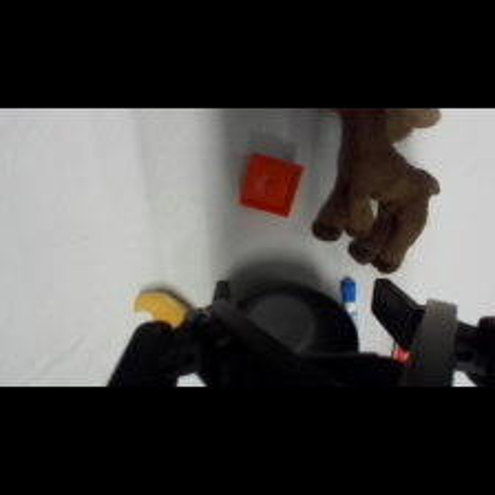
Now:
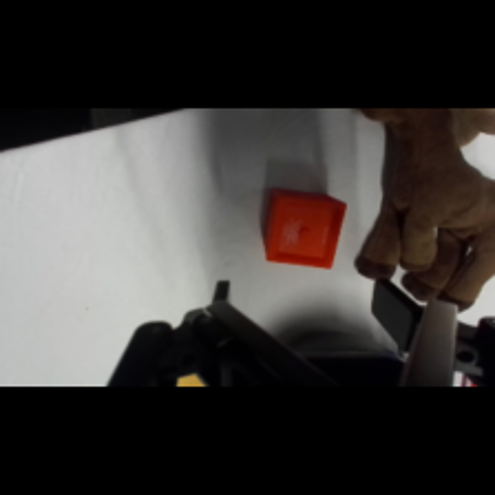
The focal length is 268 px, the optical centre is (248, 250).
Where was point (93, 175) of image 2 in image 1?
[111, 125]
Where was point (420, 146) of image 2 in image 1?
[361, 131]
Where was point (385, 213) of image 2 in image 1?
[337, 187]
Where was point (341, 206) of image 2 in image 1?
[299, 168]
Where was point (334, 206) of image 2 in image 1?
[294, 168]
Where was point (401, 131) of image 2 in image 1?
[349, 120]
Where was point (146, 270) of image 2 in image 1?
[141, 210]
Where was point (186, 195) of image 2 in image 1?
[183, 152]
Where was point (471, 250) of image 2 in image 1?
[398, 221]
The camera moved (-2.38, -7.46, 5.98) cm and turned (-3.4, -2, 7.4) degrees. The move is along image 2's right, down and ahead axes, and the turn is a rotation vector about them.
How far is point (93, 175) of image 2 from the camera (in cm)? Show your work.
Same point in image 1: (111, 125)
Lens distortion: small
Corrected for the turn = (111, 125) rotated by (3.4, 2, -7.4) degrees = (103, 126)
Disparity in y = 126 − 175 = -49 px
Pixels from centre = 126 − 250 = -124 px
Depth = (focal length × move down − pixels from centre × move ahead) ÷ disparity = (268 × (-7.46) − (-124) × 5.98) ÷ (-49) = (-1999.28 − (-741.52)) ÷ (-49) = -1257.76 ÷ (-49) = 25.7 cm
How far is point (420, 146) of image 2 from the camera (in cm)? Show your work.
Same point in image 1: (361, 131)
Lens distortion: small
Corrected for the turn = (361, 131) rotated by (3.4, 2, -7.4) degrees = (358, 94)
Disparity in x = 358 − 420 = -62 px
Pixels from centre = 358 − 248 = 110 px
Depth = (focal length × move right − pixels from centre × move ahead) ÷ disparity = (268 × (-2.38) − 110 × 5.98) ÷ (-62) = (-637.84 − 657.8) ÷ (-62) = -1295.64 ÷ (-62) = 20.9 cm
